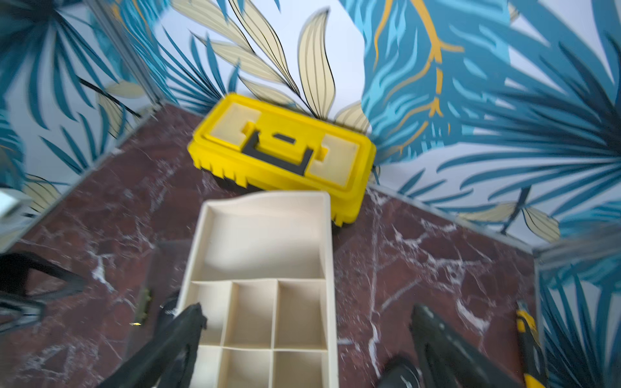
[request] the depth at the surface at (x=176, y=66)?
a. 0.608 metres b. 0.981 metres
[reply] a
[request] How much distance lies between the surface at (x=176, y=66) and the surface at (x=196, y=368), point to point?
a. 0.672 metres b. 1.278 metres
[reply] a
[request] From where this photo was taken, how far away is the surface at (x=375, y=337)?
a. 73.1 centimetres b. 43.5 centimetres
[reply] b
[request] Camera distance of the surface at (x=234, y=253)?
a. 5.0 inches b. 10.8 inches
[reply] b
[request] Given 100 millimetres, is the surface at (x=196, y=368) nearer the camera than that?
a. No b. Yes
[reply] a
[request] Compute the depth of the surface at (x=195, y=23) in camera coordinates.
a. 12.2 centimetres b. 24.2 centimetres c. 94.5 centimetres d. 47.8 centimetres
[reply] d
